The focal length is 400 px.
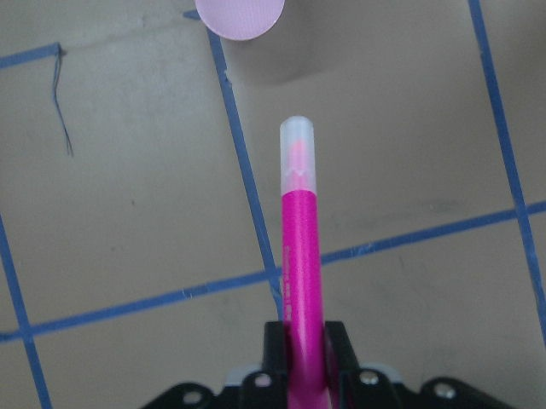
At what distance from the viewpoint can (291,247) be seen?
157mm

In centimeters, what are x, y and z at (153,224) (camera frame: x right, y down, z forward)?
(-11.4, 1.9, 37.1)

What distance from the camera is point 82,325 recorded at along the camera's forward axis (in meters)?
0.375

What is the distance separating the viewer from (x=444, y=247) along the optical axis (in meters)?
0.370

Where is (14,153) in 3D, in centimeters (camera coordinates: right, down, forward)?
(-24.4, -4.8, 37.0)

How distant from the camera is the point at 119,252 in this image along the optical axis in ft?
1.222

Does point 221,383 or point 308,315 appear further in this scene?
point 221,383

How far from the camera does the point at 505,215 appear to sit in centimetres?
36.9

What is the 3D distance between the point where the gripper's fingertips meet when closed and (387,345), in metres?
0.245

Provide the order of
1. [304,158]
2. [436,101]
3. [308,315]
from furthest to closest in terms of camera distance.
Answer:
1. [436,101]
2. [304,158]
3. [308,315]

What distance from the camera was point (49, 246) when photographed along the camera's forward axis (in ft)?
1.223

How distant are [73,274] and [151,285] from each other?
74 millimetres

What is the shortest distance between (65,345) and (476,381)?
0.391 m

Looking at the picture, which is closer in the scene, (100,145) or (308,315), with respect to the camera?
(308,315)

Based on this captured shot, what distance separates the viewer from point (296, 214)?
0.161 m

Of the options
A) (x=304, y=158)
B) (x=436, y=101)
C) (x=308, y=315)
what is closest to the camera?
(x=308, y=315)

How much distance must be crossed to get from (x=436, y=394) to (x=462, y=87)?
33.3 cm

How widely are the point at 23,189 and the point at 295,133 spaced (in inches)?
12.28

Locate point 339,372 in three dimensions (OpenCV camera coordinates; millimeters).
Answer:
(20, 52, 121)

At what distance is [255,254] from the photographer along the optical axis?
1.219ft

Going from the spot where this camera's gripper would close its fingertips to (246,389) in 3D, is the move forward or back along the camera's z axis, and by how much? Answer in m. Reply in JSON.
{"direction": "back", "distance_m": 0.051}

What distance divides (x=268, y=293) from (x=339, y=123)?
17.1 centimetres

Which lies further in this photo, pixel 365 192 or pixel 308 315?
pixel 365 192

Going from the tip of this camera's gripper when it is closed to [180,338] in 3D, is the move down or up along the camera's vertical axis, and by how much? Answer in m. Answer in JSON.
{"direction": "down", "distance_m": 0.069}

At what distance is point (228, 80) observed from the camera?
36.7cm

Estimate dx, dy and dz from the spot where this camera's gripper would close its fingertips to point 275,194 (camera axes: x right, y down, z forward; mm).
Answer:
(-11, -67, 210)

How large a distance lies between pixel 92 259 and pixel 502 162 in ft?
1.288
